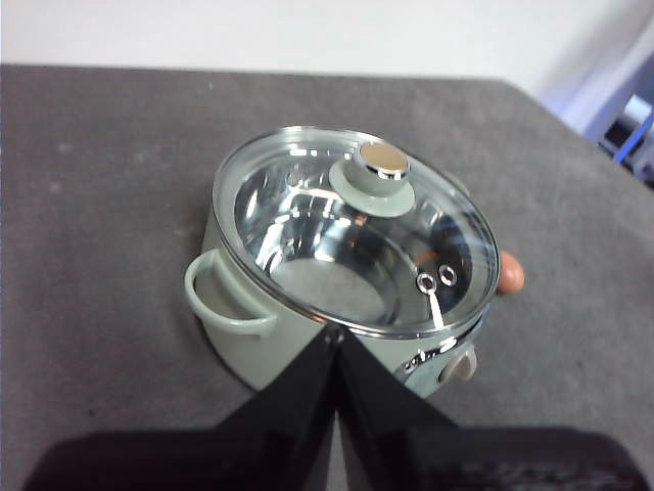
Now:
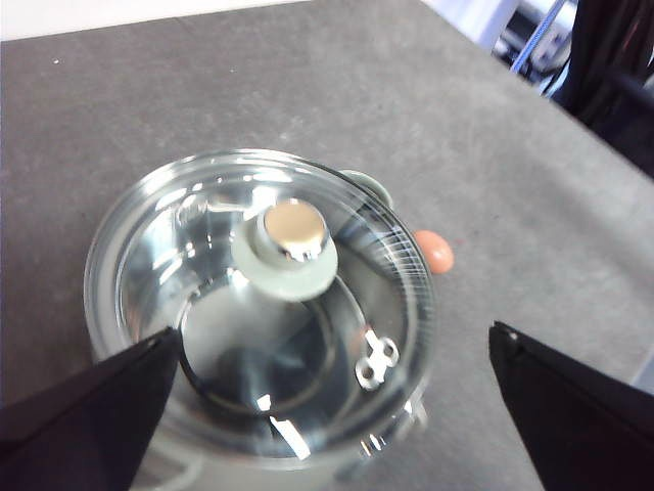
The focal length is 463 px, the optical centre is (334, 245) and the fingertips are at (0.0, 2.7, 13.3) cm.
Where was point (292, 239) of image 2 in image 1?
[381, 166]
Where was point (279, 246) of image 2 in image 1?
[370, 167]
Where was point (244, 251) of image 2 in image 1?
[341, 179]
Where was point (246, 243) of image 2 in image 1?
[343, 175]
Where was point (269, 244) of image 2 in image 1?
[362, 165]
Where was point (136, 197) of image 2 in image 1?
[267, 144]
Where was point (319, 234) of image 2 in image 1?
[401, 169]
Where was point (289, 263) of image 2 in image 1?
[375, 184]
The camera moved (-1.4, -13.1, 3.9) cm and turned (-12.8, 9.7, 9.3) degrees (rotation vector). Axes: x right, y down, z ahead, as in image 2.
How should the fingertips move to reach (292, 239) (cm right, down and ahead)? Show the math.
In image 1: (381, 166)
Lens distortion: small
With the camera's turn undone = (381, 166) rotated by (12.8, -9.7, -9.3) degrees = (280, 53)
Parallax in y = 53 - 239 = -186 px
Pixels from centre = 53 - 245 = -192 px
Depth = (focal length * move down - pixels from centre * move ahead) / parallax = (463 * (-13.1) - (-192) * 3.9) / (-186) = (-6065.3 - (-748.8)) / (-186) = -5316.5 / (-186) = 28.6 cm
Right of the camera = (x - centre x) * depth / focal length = (292 - 334) * 28.6 / 463 = -2.6 cm
Down from the camera = (y - centre y) * depth / focal length = (239 - 245) * 28.6 / 463 = -0.4 cm
Offset = (right, down, depth) - fingertips = (-2.6, -0.4, 28.6) - (0.0, 2.7, 13.3) = (-2.6, -3.1, 15.3) cm
Would closing now pinch that exact spot? no
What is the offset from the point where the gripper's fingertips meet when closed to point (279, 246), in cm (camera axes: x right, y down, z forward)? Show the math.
In image 1: (370, 167)
Lens distortion: small
With the camera's turn undone = (370, 167) rotated by (12.8, -9.7, -9.3) degrees = (268, 56)
Parallax in y = 56 - 246 = -190 px
Pixels from centre = 56 - 245 = -189 px
Depth = (focal length * move down - pixels from centre * move ahead) / parallax = (463 * (-13.1) - (-189) * 3.9) / (-190) = (-6065.3 - (-737.1)) / (-190) = -5328.2 / (-190) = 28.0 cm
Right of the camera = (x - centre x) * depth / focal length = (279 - 334) * 28.0 / 463 = -3.3 cm
Down from the camera = (y - centre y) * depth / focal length = (246 - 245) * 28.0 / 463 = 0.1 cm
Offset = (right, down, depth) - fingertips = (-3.3, 0.1, 28.0) - (0.0, 2.7, 13.3) = (-3.3, -2.6, 14.7) cm
Would closing now pinch that exact spot? no
